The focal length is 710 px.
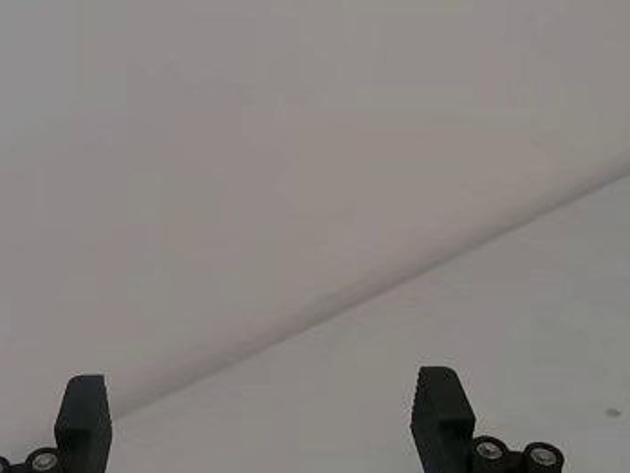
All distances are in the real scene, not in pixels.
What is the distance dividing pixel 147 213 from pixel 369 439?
16.3cm

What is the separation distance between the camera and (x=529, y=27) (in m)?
0.469

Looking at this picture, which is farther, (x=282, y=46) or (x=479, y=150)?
(x=479, y=150)

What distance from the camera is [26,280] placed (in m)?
0.335

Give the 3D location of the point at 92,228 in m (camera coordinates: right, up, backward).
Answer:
(-0.110, 0.004, -0.345)

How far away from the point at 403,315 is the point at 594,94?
21.7cm

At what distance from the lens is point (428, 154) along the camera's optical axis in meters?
0.461

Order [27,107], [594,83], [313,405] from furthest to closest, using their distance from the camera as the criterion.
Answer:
[594,83] → [313,405] → [27,107]

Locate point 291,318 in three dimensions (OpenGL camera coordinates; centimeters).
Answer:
(-1.5, -5.3, -45.1)

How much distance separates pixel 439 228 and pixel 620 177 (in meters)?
0.185

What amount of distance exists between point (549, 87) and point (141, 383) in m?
0.330

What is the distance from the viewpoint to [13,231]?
32.4cm

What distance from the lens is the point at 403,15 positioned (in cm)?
40.7

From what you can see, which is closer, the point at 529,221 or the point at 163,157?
the point at 163,157

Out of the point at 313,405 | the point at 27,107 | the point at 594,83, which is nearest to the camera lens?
the point at 27,107

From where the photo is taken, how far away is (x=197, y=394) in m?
0.412

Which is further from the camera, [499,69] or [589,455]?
[499,69]

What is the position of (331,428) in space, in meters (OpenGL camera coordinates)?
(0.009, -0.104, -0.378)

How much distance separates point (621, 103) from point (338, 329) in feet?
0.918

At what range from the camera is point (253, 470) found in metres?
0.354

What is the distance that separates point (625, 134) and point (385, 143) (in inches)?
9.48

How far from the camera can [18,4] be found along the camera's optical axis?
296mm

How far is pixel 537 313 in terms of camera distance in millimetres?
442
